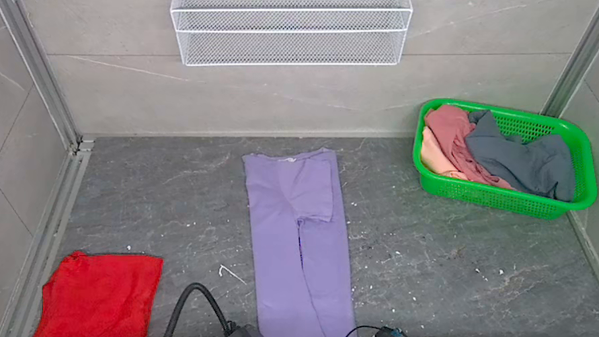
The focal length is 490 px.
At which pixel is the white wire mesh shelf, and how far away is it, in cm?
(216, 25), 89.5 cm
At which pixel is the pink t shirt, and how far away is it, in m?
(446, 151), 1.059 m
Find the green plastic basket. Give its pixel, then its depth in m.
(493, 159), 1.058 m
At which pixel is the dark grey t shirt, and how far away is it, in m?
(544, 161), 1.090 m
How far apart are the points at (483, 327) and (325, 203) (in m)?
0.400
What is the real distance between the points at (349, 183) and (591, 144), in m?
0.540
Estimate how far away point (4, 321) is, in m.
0.977
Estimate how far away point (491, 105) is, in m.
1.187
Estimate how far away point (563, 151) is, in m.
1.090
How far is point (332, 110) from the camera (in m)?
1.204
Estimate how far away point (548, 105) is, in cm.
118.6
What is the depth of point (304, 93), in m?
1.167
